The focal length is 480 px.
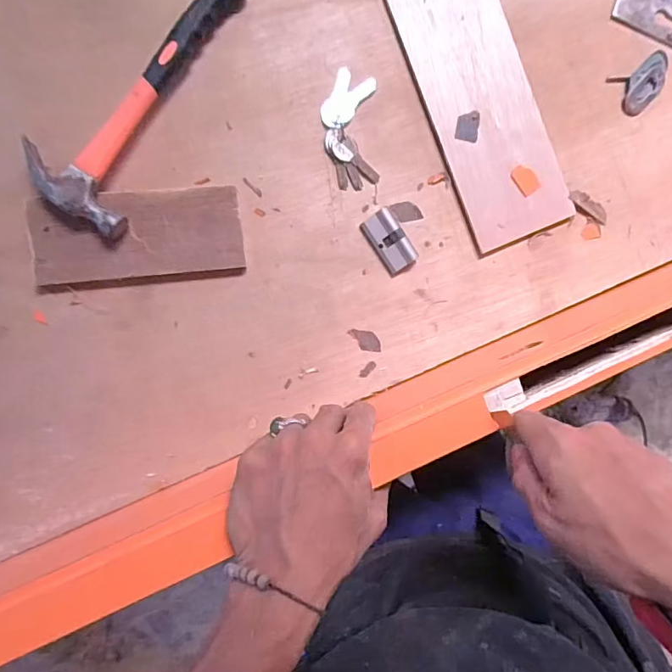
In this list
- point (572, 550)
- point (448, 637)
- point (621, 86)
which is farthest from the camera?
point (621, 86)

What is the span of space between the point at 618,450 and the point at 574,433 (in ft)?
0.08

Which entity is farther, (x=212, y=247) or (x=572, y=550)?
(x=212, y=247)

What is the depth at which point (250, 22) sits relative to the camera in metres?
0.45

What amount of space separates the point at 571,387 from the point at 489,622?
17.9 centimetres

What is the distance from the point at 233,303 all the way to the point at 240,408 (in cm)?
10.1

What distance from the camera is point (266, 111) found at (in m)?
0.46

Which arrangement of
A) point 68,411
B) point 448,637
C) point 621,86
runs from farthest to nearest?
point 621,86 → point 68,411 → point 448,637

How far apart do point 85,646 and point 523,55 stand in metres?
1.57

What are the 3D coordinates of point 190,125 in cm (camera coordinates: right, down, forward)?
(-13.5, -19.5, 44.6)

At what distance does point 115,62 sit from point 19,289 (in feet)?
0.73

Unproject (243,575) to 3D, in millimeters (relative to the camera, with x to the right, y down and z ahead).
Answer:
(-55, 142, 289)

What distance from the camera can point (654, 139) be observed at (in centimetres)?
51.9

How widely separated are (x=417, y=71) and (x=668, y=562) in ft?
1.48

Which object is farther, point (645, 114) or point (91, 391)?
point (645, 114)

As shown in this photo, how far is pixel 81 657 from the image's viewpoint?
1.24 metres

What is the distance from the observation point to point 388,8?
46.5 cm

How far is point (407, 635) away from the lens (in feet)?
1.15

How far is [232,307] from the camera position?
465mm

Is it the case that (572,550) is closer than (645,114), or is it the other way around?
(572,550)

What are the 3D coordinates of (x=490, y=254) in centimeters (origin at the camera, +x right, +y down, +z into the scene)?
(15.9, -8.5, 49.5)

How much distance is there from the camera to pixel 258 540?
0.30 metres

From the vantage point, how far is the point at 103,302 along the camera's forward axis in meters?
0.44
